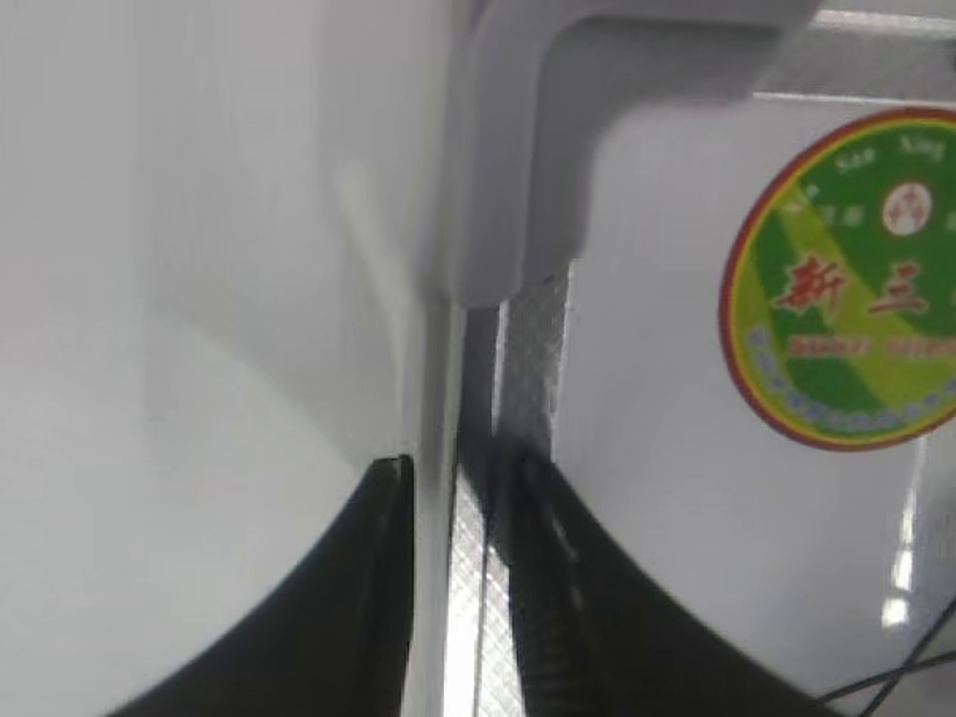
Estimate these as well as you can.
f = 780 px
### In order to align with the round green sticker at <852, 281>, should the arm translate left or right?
I'm going with right.

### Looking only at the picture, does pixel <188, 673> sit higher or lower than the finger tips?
In the picture, pixel <188, 673> appears lower than the finger tips.

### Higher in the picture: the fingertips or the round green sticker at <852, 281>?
The round green sticker at <852, 281> is higher in the picture.

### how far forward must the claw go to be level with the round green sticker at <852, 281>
It's 1.7 centimeters.

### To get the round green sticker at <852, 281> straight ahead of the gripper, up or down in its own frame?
It's up in the gripper's frame.

